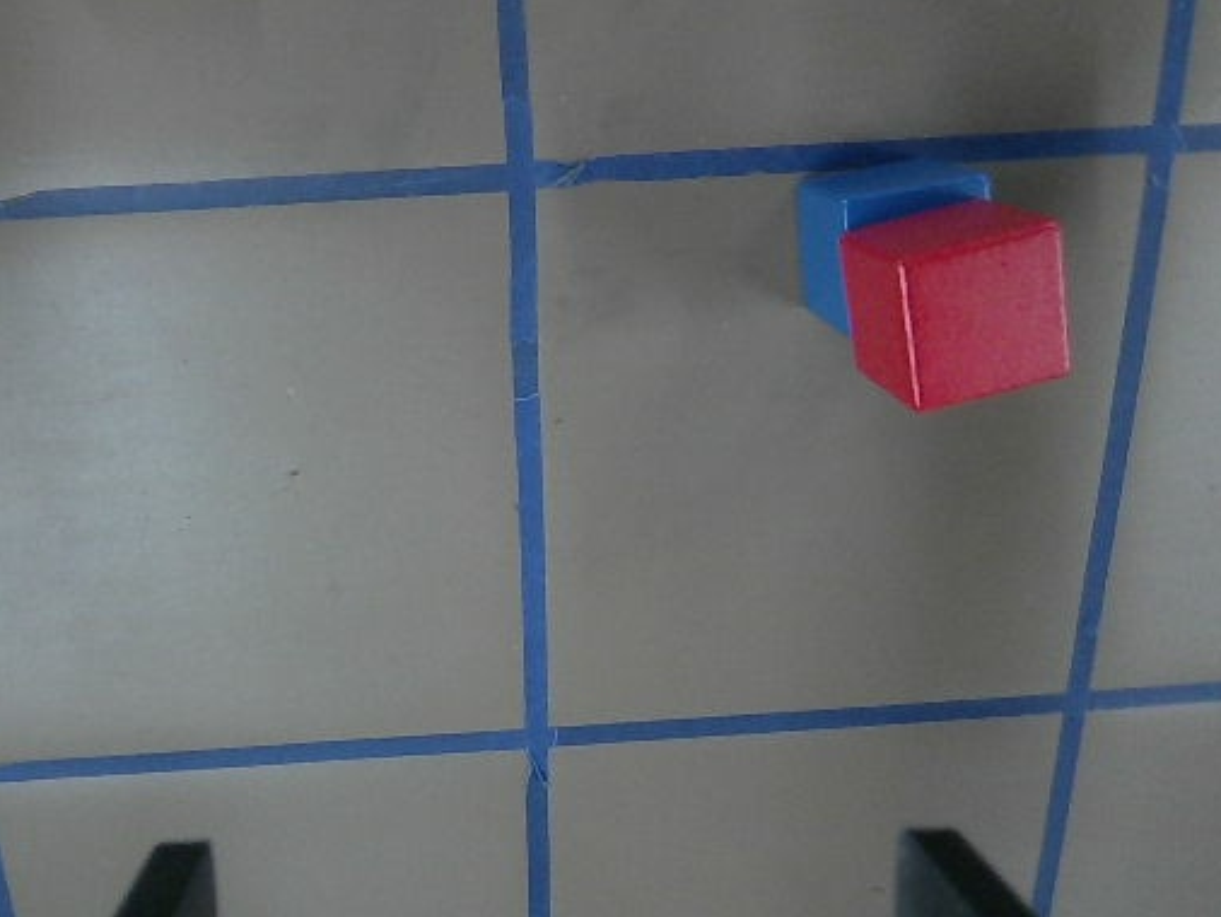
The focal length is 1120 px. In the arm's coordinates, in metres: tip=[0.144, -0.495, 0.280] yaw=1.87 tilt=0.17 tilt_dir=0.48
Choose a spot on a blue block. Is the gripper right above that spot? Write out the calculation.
Blue block: at (850, 201)
Going straight down, the gripper lands at: (473, 403)
Error right in the picture ≈ 0.123 m
Error up in the picture ≈ 0.075 m
Picture right, in the arm's axes = (cos(yaw), sin(yaw)) = (cos(1.87), sin(1.87)) = (-0.295, 0.956)
Picture up, in the arm's axes = (-sin(yaw), cos(yaw)) = (-0.956, -0.295)
Move = error right * picture right + error up * picture up = 0.123 * (-0.295, 0.956) + 0.075 * (-0.956, -0.295) = (-0.108, 0.095) m
Goal = tip + move = (0.144, -0.495) + (-0.108, 0.095) = (0.036, -0.400) m
Length of the move = sqrt((-0.108)^2 + 0.095^2) = 0.144 m
Lined up (within 0.02 m)? 0.144 >= 0.02, so no
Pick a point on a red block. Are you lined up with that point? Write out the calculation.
Red block: at (956, 288)
Going straight down, the gripper lands at: (473, 403)
Error right in the picture ≈ 0.138 m
Error up in the picture ≈ 0.054 m
Picture right, in the arm's axes = (cos(yaw), sin(yaw)) = (cos(1.87), sin(1.87)) = (-0.295, 0.956)
Picture up, in the arm's axes = (-sin(yaw), cos(yaw)) = (-0.956, -0.295)
Move = error right * picture right + error up * picture up = 0.138 * (-0.295, 0.956) + 0.054 * (-0.956, -0.295) = (-0.092, 0.116) m
Goal = tip + move = (0.144, -0.495) + (-0.092, 0.116) = (0.052, -0.379) m
Length of the move = sqrt((-0.092)^2 + 0.116^2) = 0.148 m
Lined up (within 0.02 m)? 0.148 >= 0.02, so no
